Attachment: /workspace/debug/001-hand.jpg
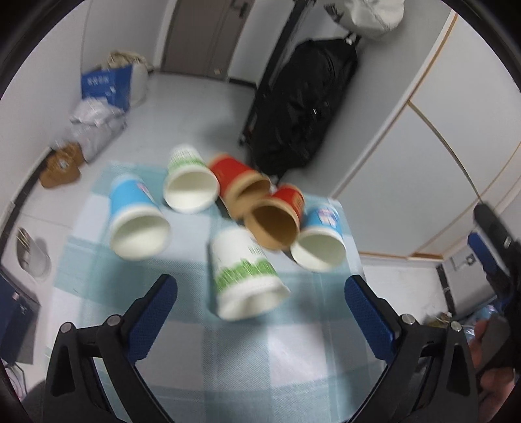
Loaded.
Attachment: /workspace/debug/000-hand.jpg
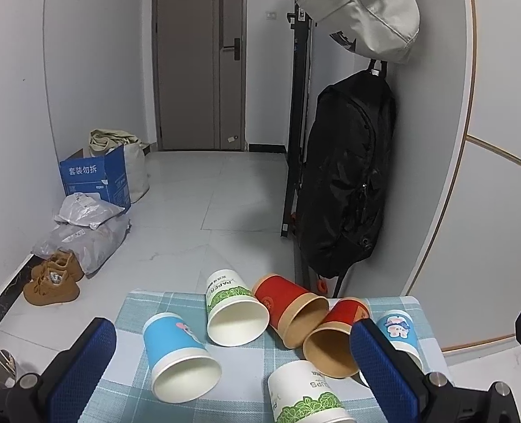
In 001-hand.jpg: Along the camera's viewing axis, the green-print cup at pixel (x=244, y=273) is 16.7cm out.
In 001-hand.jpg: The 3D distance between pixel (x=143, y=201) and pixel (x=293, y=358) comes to 22.9cm.
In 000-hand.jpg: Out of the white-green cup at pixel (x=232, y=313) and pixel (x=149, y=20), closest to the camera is the white-green cup at pixel (x=232, y=313).
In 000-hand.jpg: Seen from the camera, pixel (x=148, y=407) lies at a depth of 20.3cm.
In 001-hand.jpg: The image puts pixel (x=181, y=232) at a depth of 23.6cm.
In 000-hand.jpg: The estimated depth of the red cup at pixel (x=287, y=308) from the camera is 27.9cm.
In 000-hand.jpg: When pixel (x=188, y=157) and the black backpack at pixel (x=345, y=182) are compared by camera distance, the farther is pixel (x=188, y=157).
